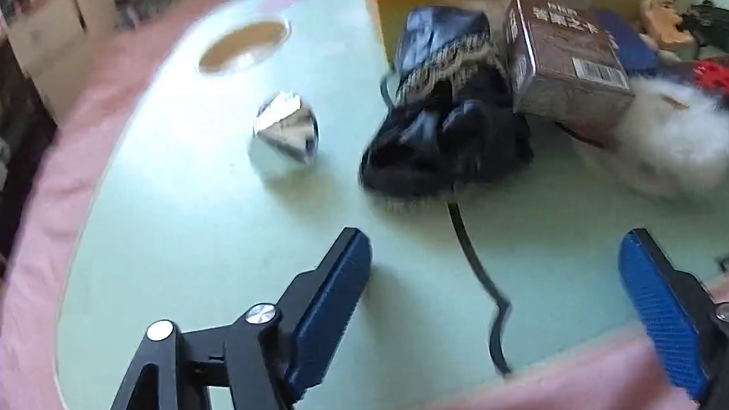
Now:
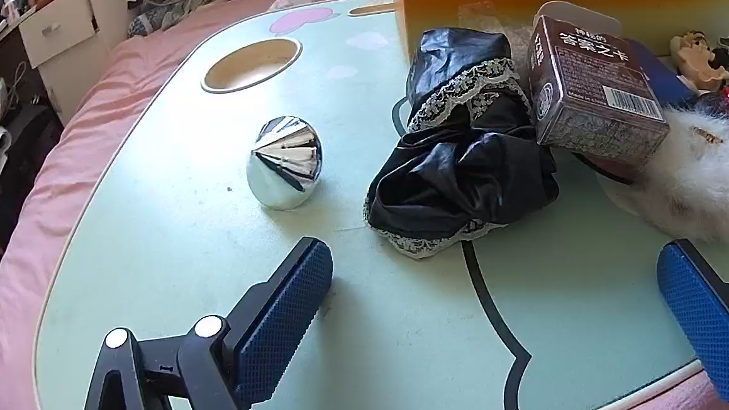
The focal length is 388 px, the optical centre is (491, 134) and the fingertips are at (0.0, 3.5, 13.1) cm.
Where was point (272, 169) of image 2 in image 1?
[274, 146]
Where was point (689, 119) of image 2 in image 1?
[655, 87]
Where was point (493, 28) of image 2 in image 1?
[473, 4]
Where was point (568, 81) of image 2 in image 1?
[540, 54]
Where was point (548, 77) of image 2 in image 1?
[522, 51]
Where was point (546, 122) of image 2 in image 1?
[521, 93]
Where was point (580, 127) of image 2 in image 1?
[552, 96]
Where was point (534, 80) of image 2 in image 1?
[510, 54]
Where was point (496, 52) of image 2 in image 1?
[475, 28]
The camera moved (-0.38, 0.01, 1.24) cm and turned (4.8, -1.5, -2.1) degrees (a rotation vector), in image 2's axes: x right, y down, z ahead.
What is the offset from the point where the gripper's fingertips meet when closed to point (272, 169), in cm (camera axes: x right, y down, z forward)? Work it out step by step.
Same point in image 1: (274, 146)
Lens distortion: too large to triangulate
Estimated depth ≈ 11.7 cm
Right of the camera ≈ -7.5 cm
Down from the camera ≈ 1.2 cm
From the fingertips = (right, down, depth) - fingertips = (-7.5, 1.2, 11.7) - (0.0, 3.5, 13.1) = (-7.5, -2.3, -1.4) cm
Would closing now pinch that exact spot? no
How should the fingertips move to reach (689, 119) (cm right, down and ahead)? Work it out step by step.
Same point in image 1: (655, 87)
Lens distortion: too large to triangulate
Estimated depth ≈ 12.7 cm
Right of the camera ≈ 7.1 cm
Down from the camera ≈ -0.5 cm
From the fingertips = (right, down, depth) - fingertips = (7.1, -0.5, 12.7) - (0.0, 3.5, 13.1) = (7.1, -4.0, -0.4) cm
Would closing now pinch that exact spot? no
